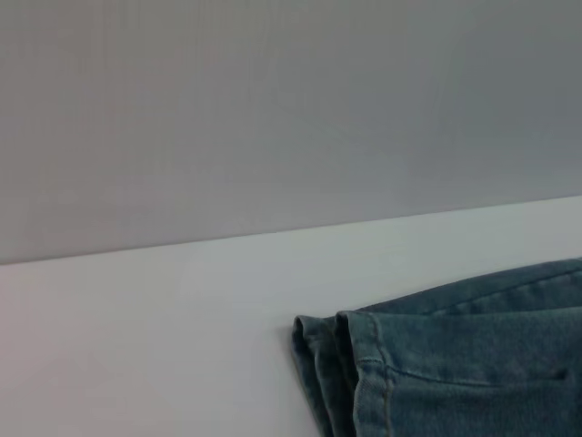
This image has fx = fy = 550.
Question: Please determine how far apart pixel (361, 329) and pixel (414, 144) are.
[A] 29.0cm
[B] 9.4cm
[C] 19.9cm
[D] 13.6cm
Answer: [D] 13.6cm

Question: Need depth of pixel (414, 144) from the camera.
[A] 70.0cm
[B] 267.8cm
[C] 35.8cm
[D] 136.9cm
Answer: [C] 35.8cm

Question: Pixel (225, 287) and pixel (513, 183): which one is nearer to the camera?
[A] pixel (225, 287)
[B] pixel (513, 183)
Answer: [A] pixel (225, 287)

